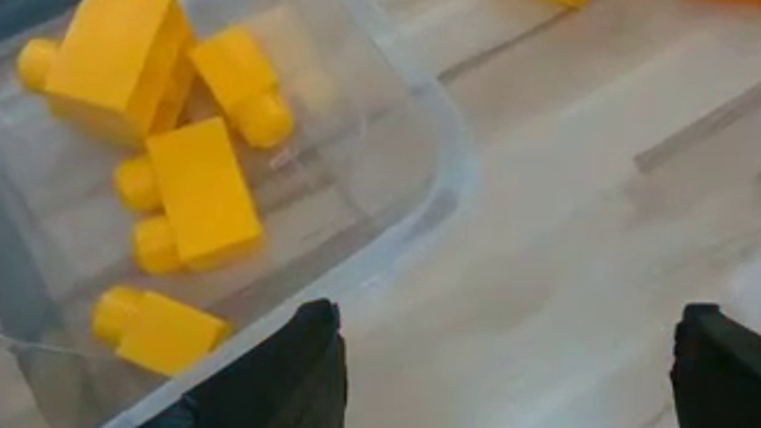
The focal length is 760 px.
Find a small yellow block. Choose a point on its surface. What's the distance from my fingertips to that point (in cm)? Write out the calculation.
Where the fingertips would meet: at (514, 336), depth ~ 11.0 cm
Small yellow block: at (161, 333), depth ~ 33.9 cm
Ahead = object depth - fingertip depth = 33.9 - 11.0 = 22.9 cm
Right of the fingertips ~ -13.7 cm
Down from the fingertips ~ 3.9 cm
Distance = sqrt(ahead**2 + right**2 + down**2) = sqrt(22.9**2 + (-13.7)**2 + 3.9**2) = 27.0 cm
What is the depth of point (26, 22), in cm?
40.1
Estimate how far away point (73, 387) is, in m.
0.36
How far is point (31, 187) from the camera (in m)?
0.38
